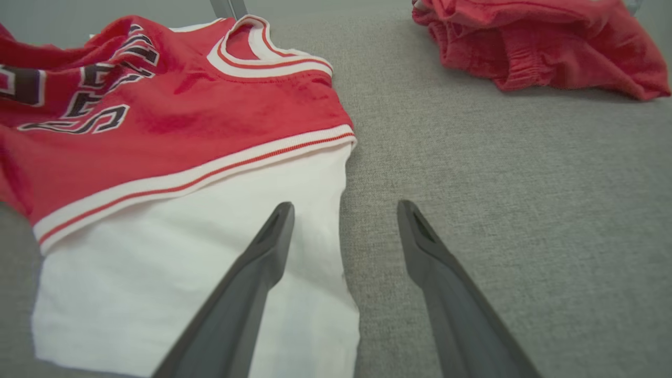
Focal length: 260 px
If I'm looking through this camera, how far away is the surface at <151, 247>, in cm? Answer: Approx. 12.5 cm
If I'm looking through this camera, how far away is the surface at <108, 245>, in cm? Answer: Approx. 12.5 cm
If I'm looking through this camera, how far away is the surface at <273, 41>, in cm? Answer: Approx. 25.9 cm
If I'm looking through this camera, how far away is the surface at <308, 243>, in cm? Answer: Approx. 11.6 cm
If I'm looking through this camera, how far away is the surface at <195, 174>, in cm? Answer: Approx. 14.4 cm
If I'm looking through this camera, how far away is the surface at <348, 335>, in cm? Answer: Approx. 10.1 cm
